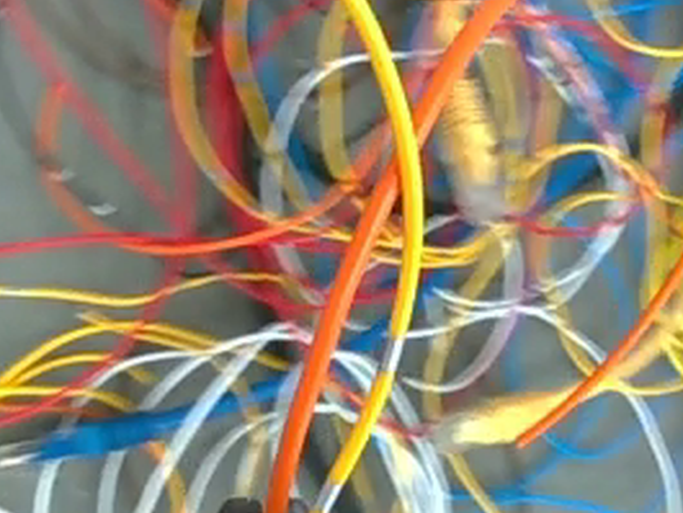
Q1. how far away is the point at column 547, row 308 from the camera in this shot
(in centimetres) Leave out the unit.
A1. 37.2

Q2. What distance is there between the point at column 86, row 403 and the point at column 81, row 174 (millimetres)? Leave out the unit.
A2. 63

